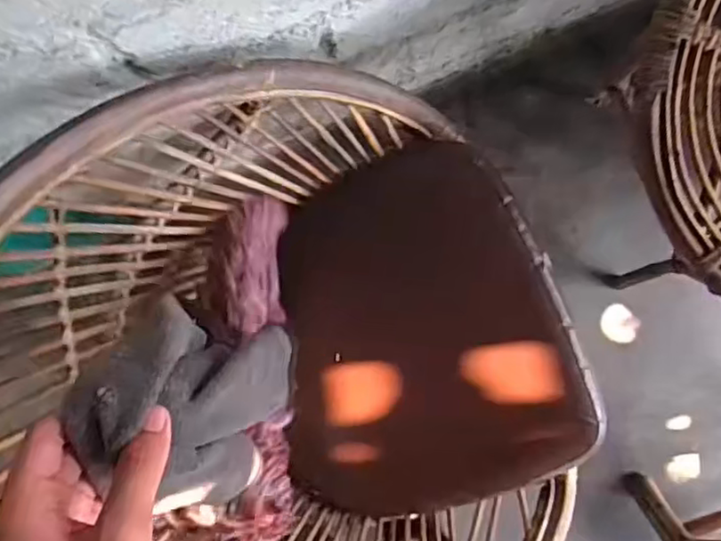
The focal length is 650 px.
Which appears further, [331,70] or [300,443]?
[300,443]

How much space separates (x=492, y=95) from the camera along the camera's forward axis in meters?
1.078

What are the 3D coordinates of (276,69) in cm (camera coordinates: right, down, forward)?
(-8.1, -19.2, 62.2)

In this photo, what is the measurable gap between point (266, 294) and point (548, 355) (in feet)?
1.030

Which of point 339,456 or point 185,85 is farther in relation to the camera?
point 339,456

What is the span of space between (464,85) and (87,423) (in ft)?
3.006

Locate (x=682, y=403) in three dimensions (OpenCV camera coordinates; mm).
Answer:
(563, 233, 1136)

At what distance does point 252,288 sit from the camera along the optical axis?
2.150 feet

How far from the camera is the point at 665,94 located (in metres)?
0.623

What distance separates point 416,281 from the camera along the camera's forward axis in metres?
0.810

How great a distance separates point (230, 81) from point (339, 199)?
0.284 m

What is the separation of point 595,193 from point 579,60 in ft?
0.719

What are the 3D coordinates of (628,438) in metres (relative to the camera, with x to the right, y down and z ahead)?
(0.472, 0.295, 1.141)

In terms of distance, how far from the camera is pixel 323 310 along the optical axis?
0.830 m

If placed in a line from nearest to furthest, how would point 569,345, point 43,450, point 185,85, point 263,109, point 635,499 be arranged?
point 43,450 → point 185,85 → point 263,109 → point 569,345 → point 635,499

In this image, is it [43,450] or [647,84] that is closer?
[43,450]

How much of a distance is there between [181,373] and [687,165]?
52.4 cm

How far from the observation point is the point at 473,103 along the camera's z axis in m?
1.075

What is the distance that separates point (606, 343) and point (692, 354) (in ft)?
0.496

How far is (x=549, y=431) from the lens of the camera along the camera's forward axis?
0.710 metres

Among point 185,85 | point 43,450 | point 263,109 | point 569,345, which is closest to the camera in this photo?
point 43,450

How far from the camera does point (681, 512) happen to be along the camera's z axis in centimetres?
114.5

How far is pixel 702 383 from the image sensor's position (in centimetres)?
113.4
